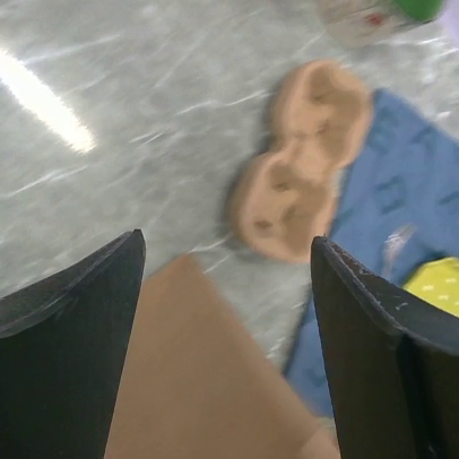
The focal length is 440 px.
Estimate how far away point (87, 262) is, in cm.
11.4
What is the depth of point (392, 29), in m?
0.49
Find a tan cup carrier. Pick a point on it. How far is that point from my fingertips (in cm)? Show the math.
Where the fingertips would meet: pixel (226, 243), depth: about 14.9 cm
Tan cup carrier: pixel (302, 171), depth: about 45.8 cm
Ahead = object depth - fingertip depth = 45.8 - 14.9 = 30.9 cm
Right of the fingertips: about 6.6 cm
Down from the fingertips: about -3.8 cm
Total distance = sqrt(ahead^2 + right^2 + down^2) = sqrt(30.9^2 + 6.6^2 + (-3.8)^2) = 31.8 cm
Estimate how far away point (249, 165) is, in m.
0.45
